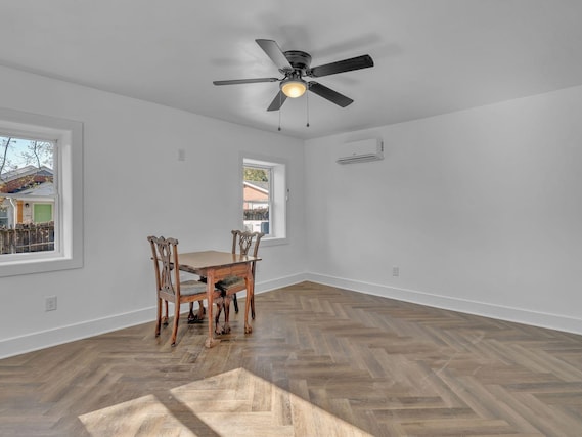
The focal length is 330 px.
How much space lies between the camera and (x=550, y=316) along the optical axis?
132 inches

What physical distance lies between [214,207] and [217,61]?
1.95 m

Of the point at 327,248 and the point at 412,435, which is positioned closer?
the point at 412,435

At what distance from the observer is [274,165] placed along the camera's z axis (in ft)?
17.1

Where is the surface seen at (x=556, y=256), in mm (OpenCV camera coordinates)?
(2646, 377, 3326)

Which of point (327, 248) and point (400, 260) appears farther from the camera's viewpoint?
point (327, 248)

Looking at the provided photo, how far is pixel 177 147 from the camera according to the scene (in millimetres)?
3807

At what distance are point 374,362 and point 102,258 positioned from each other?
2.69 meters

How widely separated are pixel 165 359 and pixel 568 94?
14.4ft

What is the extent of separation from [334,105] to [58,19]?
8.39ft

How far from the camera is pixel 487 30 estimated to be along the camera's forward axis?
7.23 feet

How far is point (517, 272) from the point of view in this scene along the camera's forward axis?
356 centimetres

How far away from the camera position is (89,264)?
314 cm

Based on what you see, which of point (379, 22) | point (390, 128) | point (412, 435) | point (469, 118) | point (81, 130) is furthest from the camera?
point (390, 128)

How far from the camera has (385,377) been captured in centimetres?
238

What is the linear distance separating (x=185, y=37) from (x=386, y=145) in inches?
120

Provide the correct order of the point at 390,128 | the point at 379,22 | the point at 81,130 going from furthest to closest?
1. the point at 390,128
2. the point at 81,130
3. the point at 379,22

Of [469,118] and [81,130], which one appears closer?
[81,130]

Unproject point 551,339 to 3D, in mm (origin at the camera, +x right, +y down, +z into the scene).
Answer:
(2387, 1105, 3058)

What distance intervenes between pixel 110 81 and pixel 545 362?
171 inches

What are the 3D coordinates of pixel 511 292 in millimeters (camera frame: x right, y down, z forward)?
(2378, 793, 3591)

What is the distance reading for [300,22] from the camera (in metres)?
2.08

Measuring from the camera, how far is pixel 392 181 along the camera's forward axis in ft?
14.8
